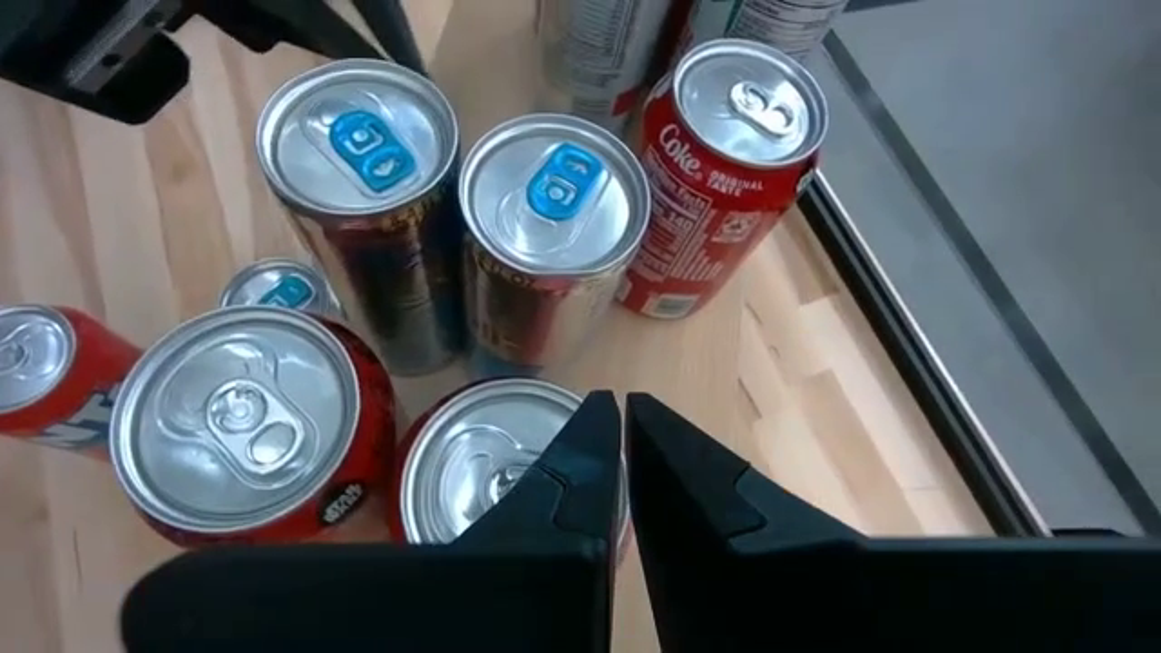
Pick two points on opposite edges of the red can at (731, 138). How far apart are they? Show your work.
Physical size ≈ 10.6 cm
Edges: (710, 298), (745, 41)
Apparent size = √((745 − 710)² + (298 − 41)²) = 259 px
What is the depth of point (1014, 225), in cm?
167.6
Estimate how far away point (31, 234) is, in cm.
41.6
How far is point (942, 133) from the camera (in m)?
1.782
